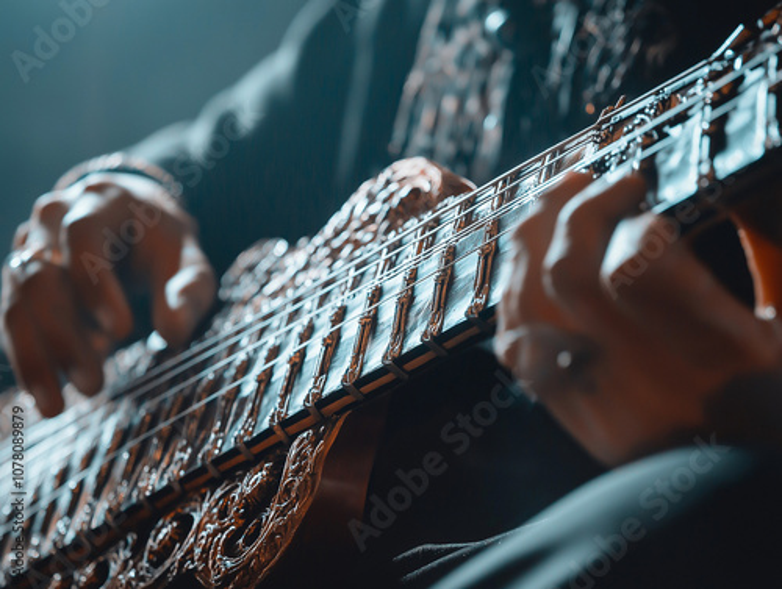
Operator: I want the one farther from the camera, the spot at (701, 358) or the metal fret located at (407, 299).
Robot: metal fret located at (407, 299)
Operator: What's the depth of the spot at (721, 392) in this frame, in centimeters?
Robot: 40.1
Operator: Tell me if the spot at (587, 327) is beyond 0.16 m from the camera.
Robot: yes
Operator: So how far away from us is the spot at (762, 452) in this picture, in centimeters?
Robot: 40.4
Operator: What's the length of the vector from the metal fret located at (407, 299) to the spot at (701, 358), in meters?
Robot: 0.127
